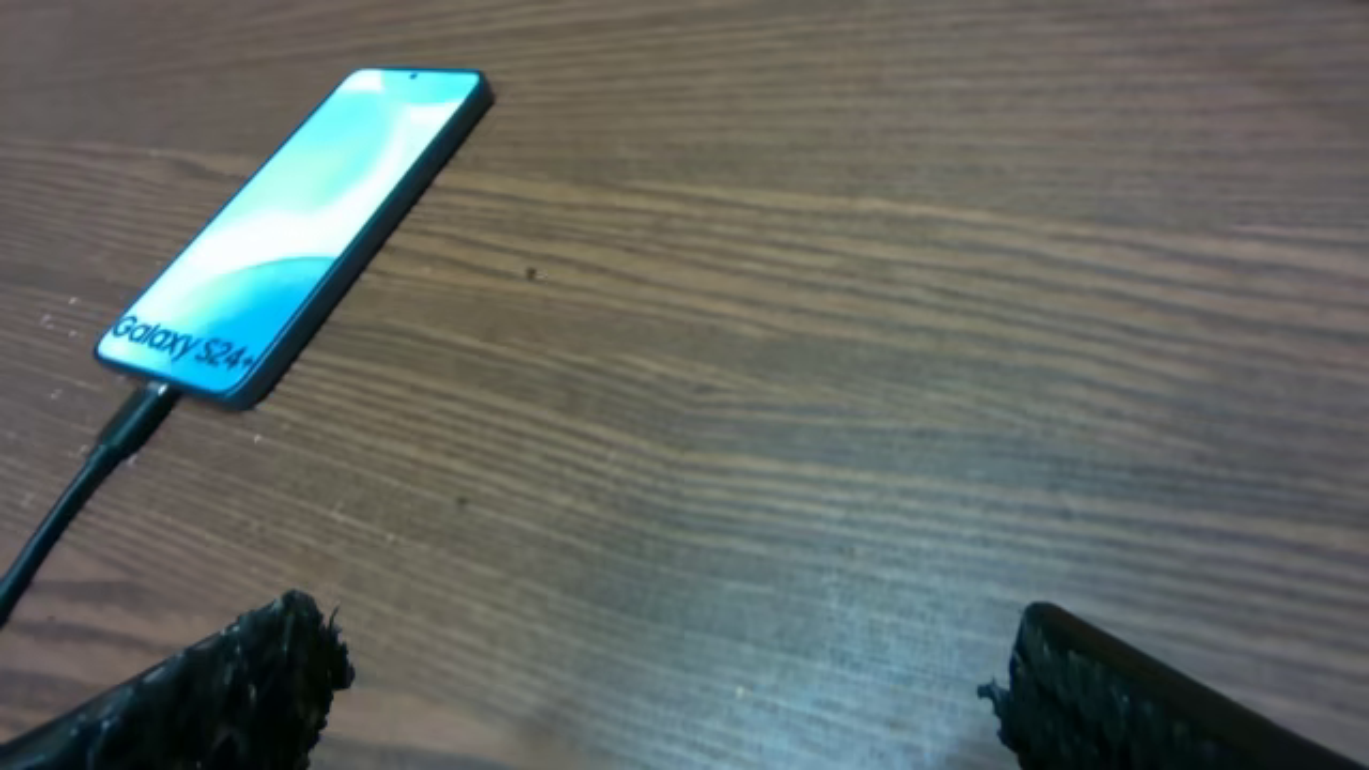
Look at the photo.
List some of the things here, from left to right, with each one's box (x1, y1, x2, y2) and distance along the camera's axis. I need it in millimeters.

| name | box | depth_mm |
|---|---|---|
| black charging cable | [0, 381, 180, 629] | 214 |
| smartphone | [96, 68, 492, 409] | 224 |

